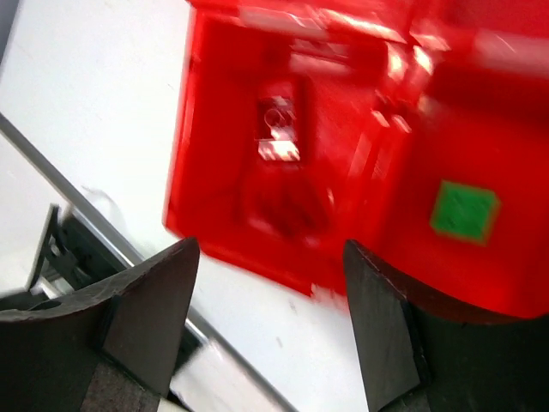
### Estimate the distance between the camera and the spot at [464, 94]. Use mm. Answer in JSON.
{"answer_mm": 182}

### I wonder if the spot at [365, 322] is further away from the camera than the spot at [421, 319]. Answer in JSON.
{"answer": true}

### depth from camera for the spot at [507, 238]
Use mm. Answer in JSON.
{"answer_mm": 219}

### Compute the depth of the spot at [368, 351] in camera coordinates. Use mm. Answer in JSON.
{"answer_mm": 104}

